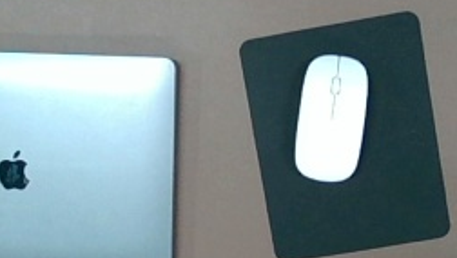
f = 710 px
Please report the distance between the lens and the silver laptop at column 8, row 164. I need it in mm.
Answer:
651 millimeters.
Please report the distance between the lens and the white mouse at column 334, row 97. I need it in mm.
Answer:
615 millimeters.
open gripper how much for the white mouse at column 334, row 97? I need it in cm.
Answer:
5.6 centimeters.
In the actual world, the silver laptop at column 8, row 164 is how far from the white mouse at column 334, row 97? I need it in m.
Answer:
0.308 meters.
